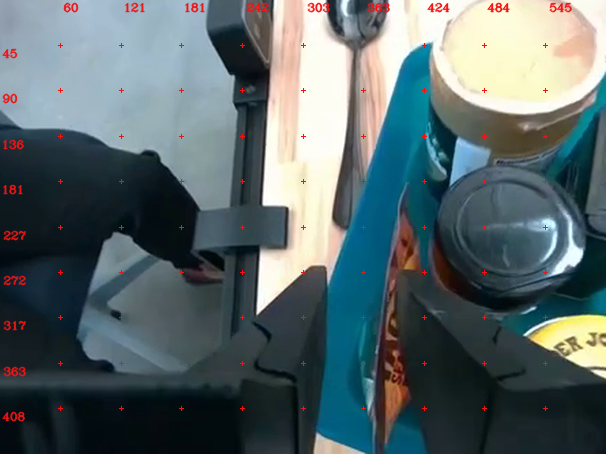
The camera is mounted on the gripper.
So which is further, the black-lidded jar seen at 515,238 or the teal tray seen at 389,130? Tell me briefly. Looks like the teal tray.
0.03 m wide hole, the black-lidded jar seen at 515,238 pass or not no
